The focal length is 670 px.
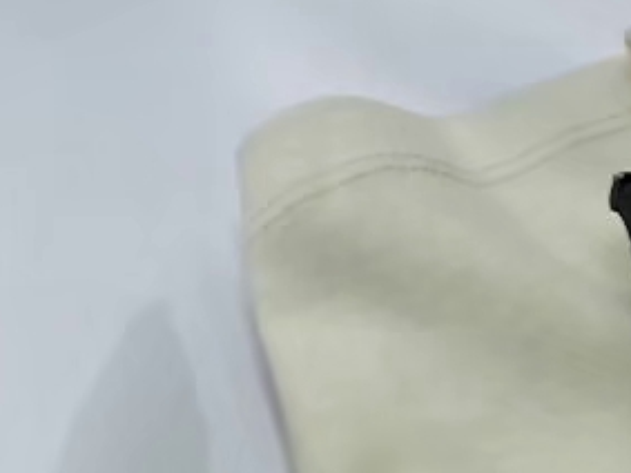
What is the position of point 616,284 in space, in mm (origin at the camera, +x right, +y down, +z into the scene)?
(46, 7, 103)

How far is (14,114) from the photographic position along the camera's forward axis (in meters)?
0.21

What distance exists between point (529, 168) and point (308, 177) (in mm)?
42

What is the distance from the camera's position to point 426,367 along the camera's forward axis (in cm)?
10.2

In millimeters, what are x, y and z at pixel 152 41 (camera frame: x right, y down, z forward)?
(-54, -64, 219)

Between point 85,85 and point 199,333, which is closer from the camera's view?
point 199,333

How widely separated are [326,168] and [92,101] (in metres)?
0.11

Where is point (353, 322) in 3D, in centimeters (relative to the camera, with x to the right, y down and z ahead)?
(0.6, 1.4, 10.9)

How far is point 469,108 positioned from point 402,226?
45 mm

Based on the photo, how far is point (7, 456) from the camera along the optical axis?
0.12m

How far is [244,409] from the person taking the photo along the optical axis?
0.11m

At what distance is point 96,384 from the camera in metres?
0.13

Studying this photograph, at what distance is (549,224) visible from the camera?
115 millimetres

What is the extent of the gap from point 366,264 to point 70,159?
106 millimetres

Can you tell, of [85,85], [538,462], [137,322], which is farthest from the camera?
[85,85]

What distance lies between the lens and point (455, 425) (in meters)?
0.10

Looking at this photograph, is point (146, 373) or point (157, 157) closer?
point (146, 373)

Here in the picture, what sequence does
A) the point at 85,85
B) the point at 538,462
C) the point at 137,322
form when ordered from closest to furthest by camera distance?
the point at 538,462, the point at 137,322, the point at 85,85

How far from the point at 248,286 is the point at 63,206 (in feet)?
0.22

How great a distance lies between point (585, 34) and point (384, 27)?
56 mm

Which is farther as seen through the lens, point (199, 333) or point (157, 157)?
point (157, 157)

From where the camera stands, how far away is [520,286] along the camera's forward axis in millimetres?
106

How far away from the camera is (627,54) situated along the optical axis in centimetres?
14.2
